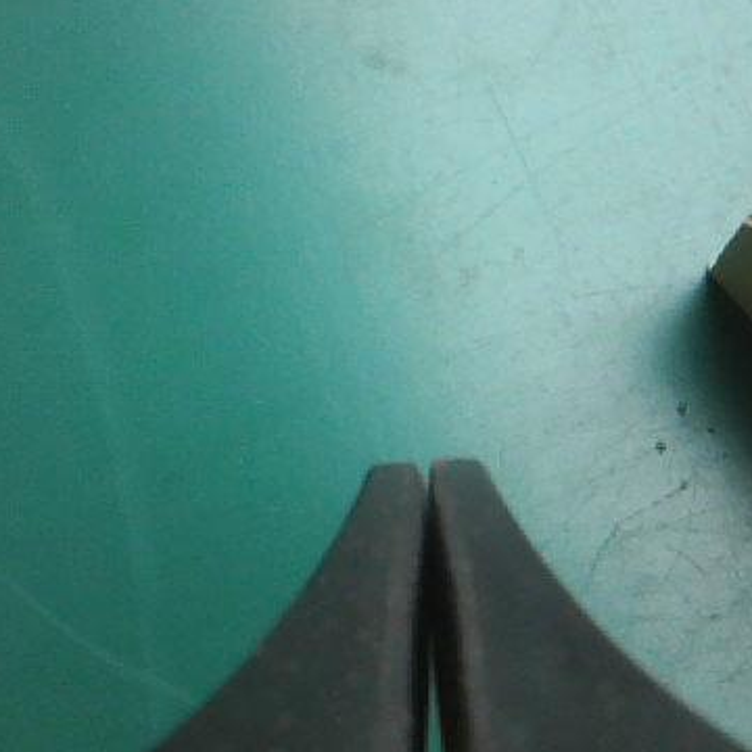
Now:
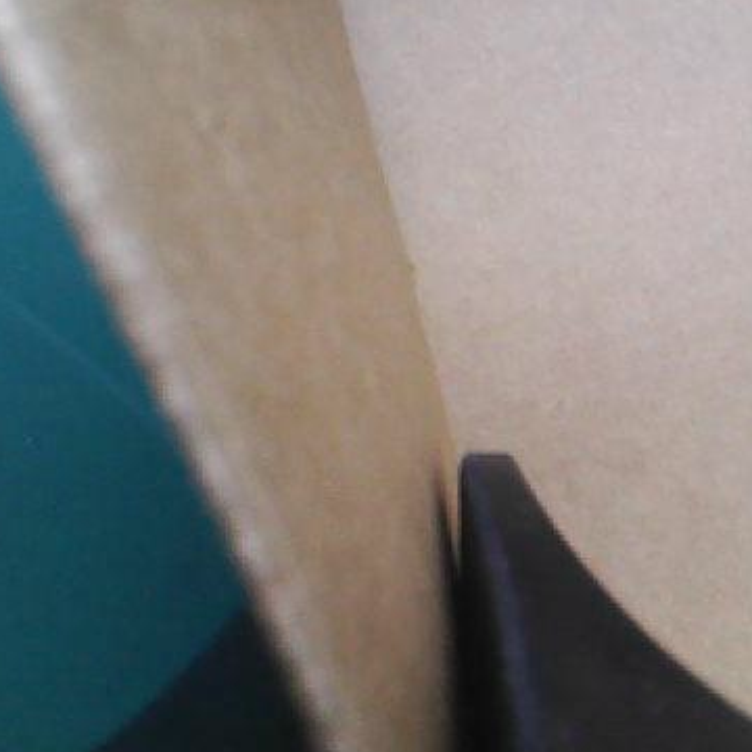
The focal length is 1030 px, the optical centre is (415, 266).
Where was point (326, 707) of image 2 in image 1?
on the gripper
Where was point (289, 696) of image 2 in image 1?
on the gripper
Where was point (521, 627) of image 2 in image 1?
on the gripper
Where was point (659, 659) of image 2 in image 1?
on the gripper
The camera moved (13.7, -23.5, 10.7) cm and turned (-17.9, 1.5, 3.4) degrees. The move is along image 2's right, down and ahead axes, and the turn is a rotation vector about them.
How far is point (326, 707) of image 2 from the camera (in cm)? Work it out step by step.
Match in image 1: it moves with the camera, so can't triangulate
Depth ~ 7.1 cm
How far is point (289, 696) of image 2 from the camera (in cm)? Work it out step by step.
Match in image 1: it moves with the camera, so can't triangulate
Depth ~ 7.3 cm
